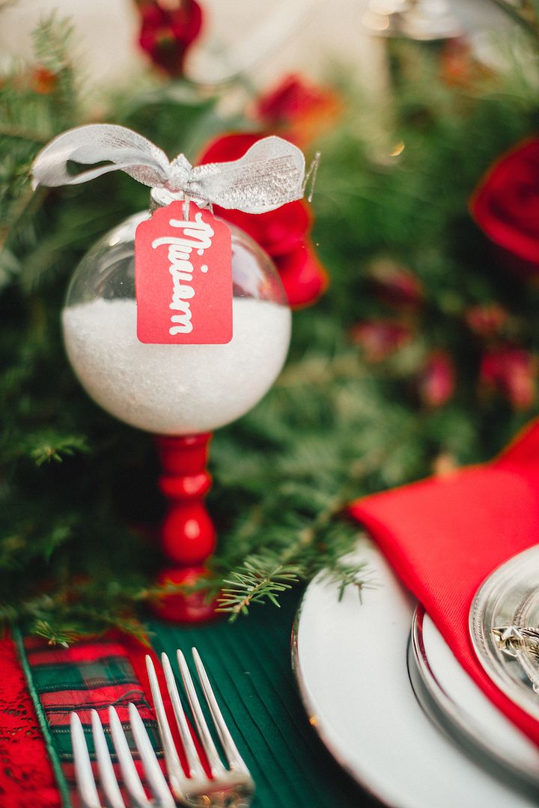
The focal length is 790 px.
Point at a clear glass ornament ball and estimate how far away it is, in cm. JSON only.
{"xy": [174, 367], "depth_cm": 26.1}
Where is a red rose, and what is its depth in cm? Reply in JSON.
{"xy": [275, 230], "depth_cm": 31.3}
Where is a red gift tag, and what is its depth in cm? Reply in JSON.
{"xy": [183, 277], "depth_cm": 25.5}
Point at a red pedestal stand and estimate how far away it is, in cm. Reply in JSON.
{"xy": [185, 523], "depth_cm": 31.1}
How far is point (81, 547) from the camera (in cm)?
33.3
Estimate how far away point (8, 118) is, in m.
0.327
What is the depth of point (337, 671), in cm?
23.9
